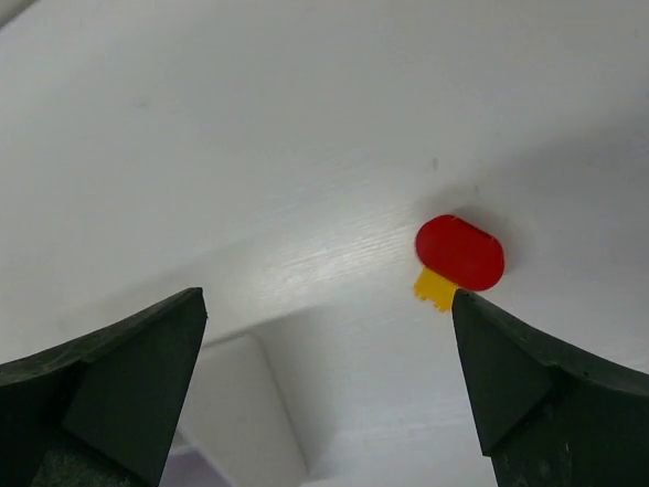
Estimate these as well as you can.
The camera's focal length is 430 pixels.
Q1. What's the range from the camera to the spot at [379, 330]? Round it.
A1. 36 centimetres.

Q2. From where this photo was taken, how far away is the spot at [618, 370]? Round it.
A2. 8 centimetres.

Q3. Calculate the distance from the spot at [214, 343] to the spot at [417, 36]. Round it.
A3. 32 centimetres.

Q4. How much farther from the viewer is the spot at [142, 78] than the spot at [417, 36]? Round it.
A4. 10 centimetres.

Q5. Could you estimate how far the spot at [32, 63] is from the camera? Round it.
A5. 47 centimetres.

Q6. From the viewpoint of this shot, is the spot at [283, 274] under 20 centimetres away? Answer yes or no.
A6. No.

Q7. Is the spot at [214, 343] out past 80 centimetres from the camera? Answer yes or no.
A7. No.

Q8. If you stretched a string from the spot at [32, 63] straight to the spot at [283, 274], how long would it be? Round it.
A8. 36 centimetres.

